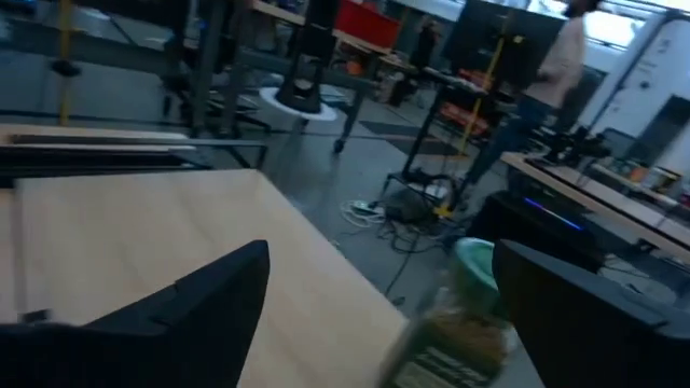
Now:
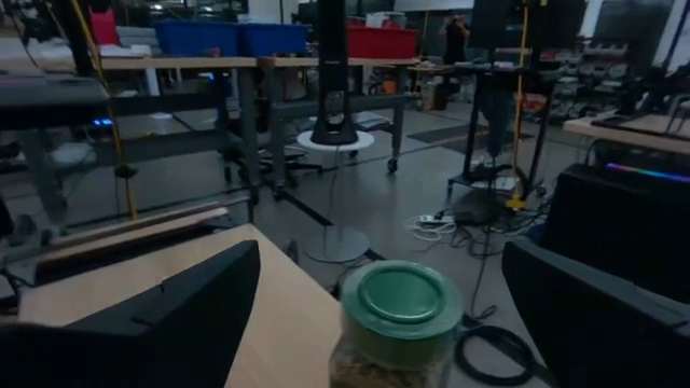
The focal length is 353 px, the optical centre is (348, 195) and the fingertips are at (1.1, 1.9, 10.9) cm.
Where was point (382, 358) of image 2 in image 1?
[482, 313]
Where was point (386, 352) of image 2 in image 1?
[488, 309]
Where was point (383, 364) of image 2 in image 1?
[484, 317]
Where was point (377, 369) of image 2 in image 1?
[474, 321]
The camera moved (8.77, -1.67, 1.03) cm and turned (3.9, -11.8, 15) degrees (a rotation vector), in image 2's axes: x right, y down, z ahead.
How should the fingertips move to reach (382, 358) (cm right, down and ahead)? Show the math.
Match in image 1: (482, 313)
Lens distortion: small
With the camera's turn undone = (482, 313) rotated by (-3.9, 11.8, -15) degrees = (612, 301)
Parallax in x = 612 − 382 = 230 px
Pixels from centre = 612 − 348 = 264 px
Depth = (focal length × move right − pixels from centre × move ahead) / parallax = (353 × 8.77 − 264 × 1.03) / 230 = (3095.81 − 271.92) / 230 = 2823.89 / 230 = 12.3 cm
Right of the camera = (x − centre x) × depth / focal length = (382 − 348) × 12.3 / 353 = 1.2 cm
Down from the camera = (y − centre y) × depth / focal length = (358 − 195) × 12.3 / 353 = 5.7 cm
Offset = (right, down, depth) − fingertips = (1.2, 5.7, 12.3) − (1.1, 1.9, 10.9) = (0.1, 3.8, 1.4) cm
Between the fingers? no
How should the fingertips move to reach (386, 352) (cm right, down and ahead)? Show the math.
Match in image 1: (488, 309)
Lens distortion: small
With the camera's turn undone = (488, 309) rotated by (-3.9, 11.8, -15) degrees = (618, 295)
Parallax in x = 618 − 386 = 232 px
Pixels from centre = 618 − 348 = 270 px
Depth = (focal length × move right − pixels from centre × move ahead) / parallax = (353 × 8.77 − 270 × 1.03) / 232 = (3095.81 − 278.1) / 232 = 2817.71 / 232 = 12.1 cm
Right of the camera = (x − centre x) × depth / focal length = (386 − 348) × 12.1 / 353 = 1.3 cm
Down from the camera = (y − centre y) × depth / focal length = (352 − 195) × 12.1 / 353 = 5.4 cm
Offset = (right, down, depth) − fingertips = (1.3, 5.4, 12.1) − (1.1, 1.9, 10.9) = (0.2, 3.5, 1.2) cm
Between the fingers? no
